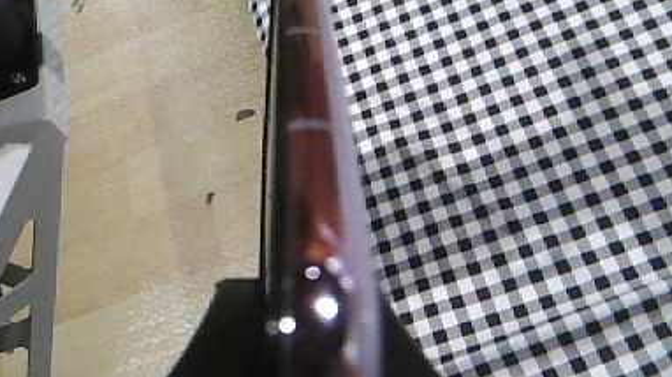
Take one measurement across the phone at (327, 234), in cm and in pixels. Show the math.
Physical span ≈ 1.1 cm
Edge pixels: (262, 231), (371, 236)
Apparent span = √((371 − 262)² + (236 − 231)²) = 109 px
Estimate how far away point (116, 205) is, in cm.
140.7
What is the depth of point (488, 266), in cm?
65.6
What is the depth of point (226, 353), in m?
0.096
